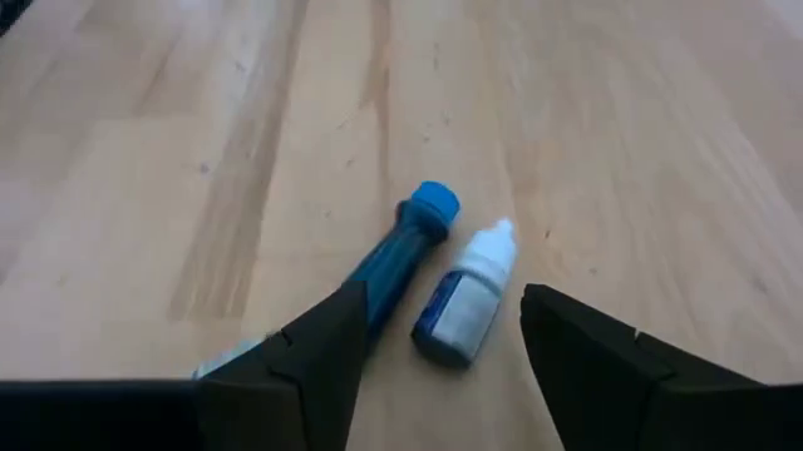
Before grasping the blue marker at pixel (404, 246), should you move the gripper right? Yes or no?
No.
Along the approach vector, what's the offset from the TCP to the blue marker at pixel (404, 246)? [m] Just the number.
0.028
